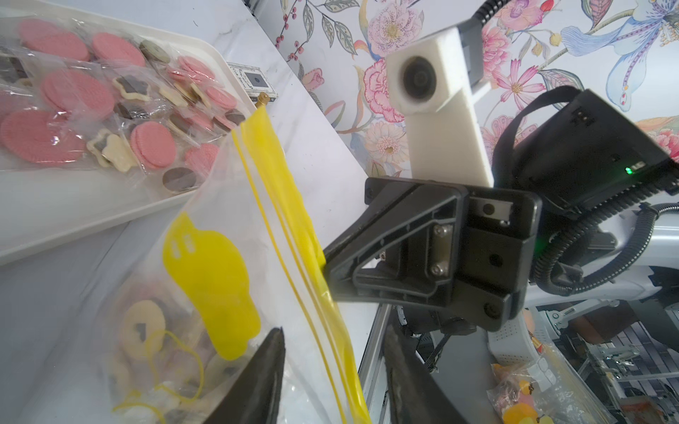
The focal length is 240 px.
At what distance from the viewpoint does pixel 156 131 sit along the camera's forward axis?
241 mm

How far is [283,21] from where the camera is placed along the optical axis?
25.67 inches

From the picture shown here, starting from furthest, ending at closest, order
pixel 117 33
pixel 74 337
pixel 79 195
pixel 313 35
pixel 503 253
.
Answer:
pixel 313 35 > pixel 117 33 > pixel 79 195 > pixel 74 337 > pixel 503 253

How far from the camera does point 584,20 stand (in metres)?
0.43

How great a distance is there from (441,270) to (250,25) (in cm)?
66.0

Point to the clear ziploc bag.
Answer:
[227,205]

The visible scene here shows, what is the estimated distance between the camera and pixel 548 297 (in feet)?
0.69

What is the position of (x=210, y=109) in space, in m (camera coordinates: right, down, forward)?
(-0.166, -0.121, 0.315)

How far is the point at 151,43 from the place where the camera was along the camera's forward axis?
0.997ft

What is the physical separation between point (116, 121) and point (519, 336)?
32.64 inches

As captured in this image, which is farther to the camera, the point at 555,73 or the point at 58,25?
the point at 555,73

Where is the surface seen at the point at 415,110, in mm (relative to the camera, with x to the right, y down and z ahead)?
(43, -49, 128)

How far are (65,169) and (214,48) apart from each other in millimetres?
289

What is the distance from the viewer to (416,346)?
42.6 centimetres

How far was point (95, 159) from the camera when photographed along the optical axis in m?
0.21

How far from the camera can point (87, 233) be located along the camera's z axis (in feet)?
0.62

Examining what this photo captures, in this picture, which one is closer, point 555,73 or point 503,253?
point 503,253
